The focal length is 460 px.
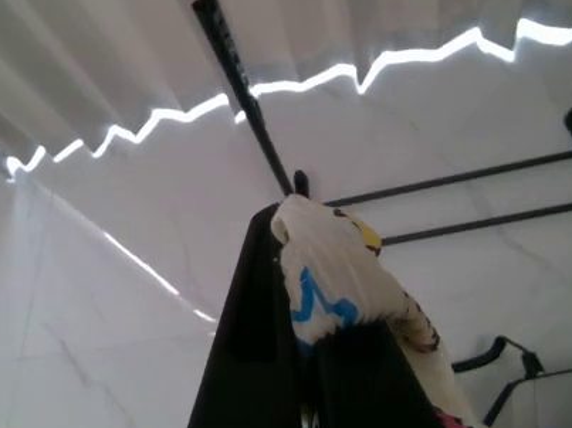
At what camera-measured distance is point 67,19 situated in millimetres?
1182

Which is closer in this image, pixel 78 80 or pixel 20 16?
pixel 20 16

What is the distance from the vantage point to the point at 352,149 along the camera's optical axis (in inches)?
53.81

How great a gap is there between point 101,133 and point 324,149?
768 millimetres

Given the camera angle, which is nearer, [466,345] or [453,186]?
[466,345]

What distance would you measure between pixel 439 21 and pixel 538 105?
35.7cm

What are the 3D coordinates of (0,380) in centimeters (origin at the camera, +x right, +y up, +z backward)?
(-82.3, -48.2, -124.5)

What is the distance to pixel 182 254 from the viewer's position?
4.332 feet

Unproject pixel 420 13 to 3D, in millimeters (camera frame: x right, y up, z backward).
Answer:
(374, 562, -1338)

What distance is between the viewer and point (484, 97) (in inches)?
53.06

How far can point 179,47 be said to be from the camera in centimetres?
129.6

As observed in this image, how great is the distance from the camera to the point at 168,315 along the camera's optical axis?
1.240 m

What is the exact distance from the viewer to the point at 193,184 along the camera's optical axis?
1.421 m

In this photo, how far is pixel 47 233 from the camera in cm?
146.5

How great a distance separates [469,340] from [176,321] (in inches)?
28.49

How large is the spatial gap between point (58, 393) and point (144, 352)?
0.266 metres

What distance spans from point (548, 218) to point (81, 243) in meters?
1.304

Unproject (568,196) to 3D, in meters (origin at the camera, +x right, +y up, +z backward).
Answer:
(0.678, 0.042, -1.168)

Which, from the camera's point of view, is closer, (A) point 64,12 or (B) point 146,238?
(A) point 64,12

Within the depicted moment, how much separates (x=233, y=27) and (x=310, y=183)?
0.487 m

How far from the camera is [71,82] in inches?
53.90
